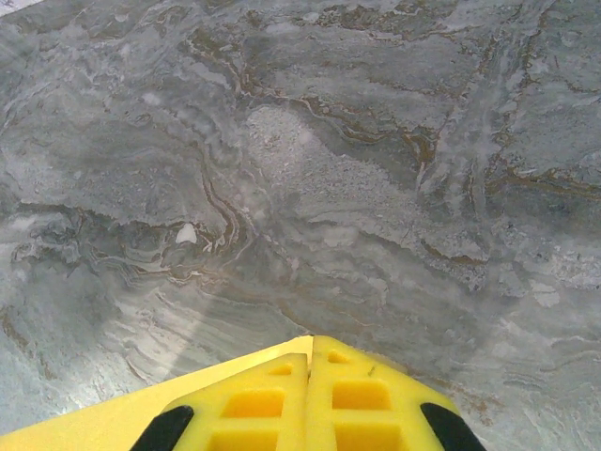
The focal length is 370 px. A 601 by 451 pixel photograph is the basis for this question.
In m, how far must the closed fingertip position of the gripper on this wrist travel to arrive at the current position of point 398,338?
0.143

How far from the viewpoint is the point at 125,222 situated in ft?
1.119

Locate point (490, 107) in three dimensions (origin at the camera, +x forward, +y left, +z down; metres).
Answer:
(0.250, -0.130, -0.081)

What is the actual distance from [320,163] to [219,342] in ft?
0.500

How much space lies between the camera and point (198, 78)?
14.84 inches

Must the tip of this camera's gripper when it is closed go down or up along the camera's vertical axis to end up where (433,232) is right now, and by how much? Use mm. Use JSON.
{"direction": "up", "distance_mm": 31}

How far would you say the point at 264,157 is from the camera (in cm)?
30.8

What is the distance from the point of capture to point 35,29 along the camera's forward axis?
566 mm

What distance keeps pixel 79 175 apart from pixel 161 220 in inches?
5.67

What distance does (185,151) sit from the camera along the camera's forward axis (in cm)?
34.5

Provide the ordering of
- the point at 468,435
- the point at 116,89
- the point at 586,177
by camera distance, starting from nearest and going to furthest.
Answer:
1. the point at 468,435
2. the point at 586,177
3. the point at 116,89

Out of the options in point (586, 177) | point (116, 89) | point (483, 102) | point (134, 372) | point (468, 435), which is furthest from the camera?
point (116, 89)

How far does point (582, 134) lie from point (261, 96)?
0.245 metres

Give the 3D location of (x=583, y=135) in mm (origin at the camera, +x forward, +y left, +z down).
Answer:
(222, -172, -55)

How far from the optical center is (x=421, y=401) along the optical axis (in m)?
0.064

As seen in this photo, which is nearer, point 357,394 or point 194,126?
point 357,394

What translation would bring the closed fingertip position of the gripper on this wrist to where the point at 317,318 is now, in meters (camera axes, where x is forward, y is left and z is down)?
(0.149, -0.010, 0.026)

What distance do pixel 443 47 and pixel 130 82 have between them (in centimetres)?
34.0

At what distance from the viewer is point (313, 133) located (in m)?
0.298

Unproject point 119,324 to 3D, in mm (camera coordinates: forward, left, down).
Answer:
(301, 150, 82)

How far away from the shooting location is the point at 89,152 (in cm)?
40.0

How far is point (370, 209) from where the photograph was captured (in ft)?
0.841

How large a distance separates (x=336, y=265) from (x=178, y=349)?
13.4 cm

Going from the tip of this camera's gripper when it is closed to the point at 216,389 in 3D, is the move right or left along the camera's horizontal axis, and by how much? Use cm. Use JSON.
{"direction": "left", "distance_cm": 1.7}

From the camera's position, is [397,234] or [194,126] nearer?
[397,234]

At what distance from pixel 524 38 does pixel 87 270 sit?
40.6 centimetres
